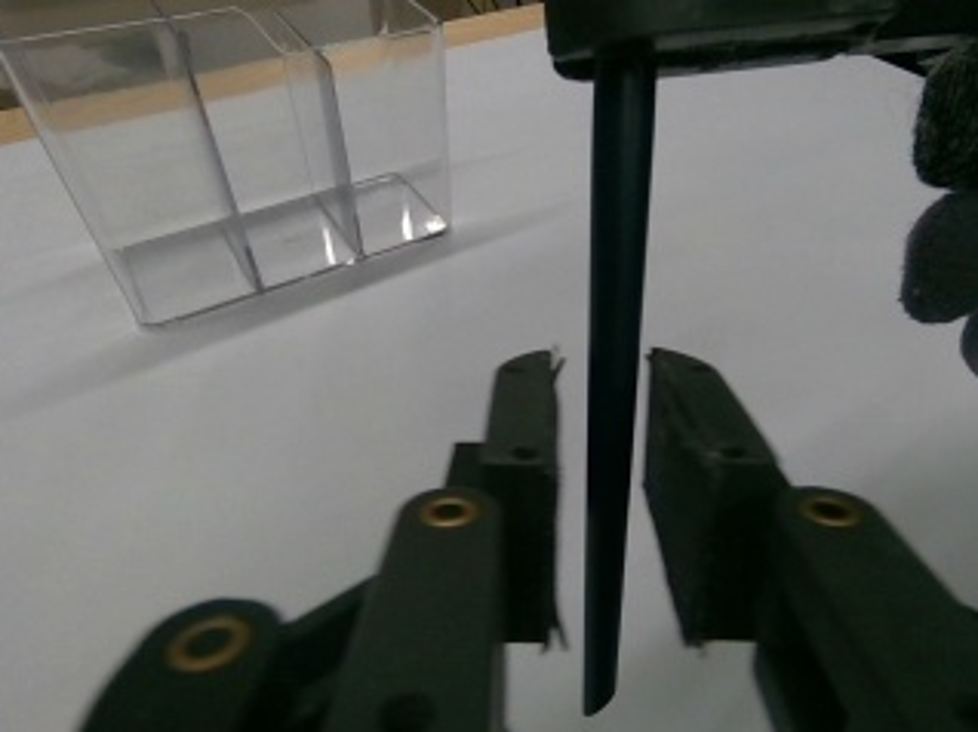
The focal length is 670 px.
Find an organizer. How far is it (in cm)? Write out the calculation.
Position in the image: (241, 118)
Opposite edges: (53, 163), (447, 163)
Span in the image = 447 - 53 = 394 px
Real span ≈ 12.8 cm
Depth = focal length * real span / span in the image = 670 * 12.8 / 394 = 21.8 cm
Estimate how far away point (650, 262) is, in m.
0.279
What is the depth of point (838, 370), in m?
0.238
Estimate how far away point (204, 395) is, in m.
0.220
